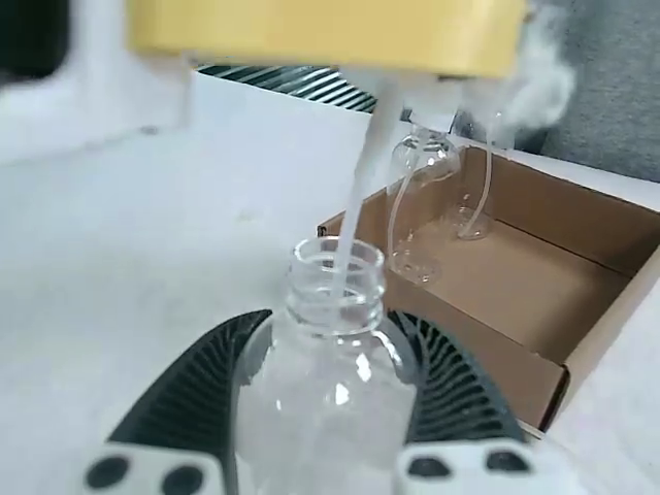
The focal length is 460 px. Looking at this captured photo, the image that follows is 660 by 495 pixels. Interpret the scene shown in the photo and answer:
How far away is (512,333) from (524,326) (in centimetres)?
1.1

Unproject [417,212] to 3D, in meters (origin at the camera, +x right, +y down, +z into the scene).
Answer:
(0.060, -0.027, 0.358)

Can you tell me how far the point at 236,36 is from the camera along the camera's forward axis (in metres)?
0.101

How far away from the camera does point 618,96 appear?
46.0 cm

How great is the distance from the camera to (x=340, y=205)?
0.429 meters

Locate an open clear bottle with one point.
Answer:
(325, 413)

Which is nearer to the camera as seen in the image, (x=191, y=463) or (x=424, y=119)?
(x=191, y=463)

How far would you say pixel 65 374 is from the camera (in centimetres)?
27.4

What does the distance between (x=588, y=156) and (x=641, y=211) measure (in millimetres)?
216

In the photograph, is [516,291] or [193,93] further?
[193,93]

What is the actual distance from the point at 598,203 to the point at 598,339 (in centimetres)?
14.2

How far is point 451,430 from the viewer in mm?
85

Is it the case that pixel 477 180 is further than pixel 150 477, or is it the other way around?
pixel 477 180

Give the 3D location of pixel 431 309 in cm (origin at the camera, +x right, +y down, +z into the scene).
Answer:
(4.9, 3.3, 24.8)

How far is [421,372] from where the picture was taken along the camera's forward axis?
104 mm

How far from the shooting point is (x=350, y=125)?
1.897 feet

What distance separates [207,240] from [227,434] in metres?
0.314

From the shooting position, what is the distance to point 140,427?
0.274 ft
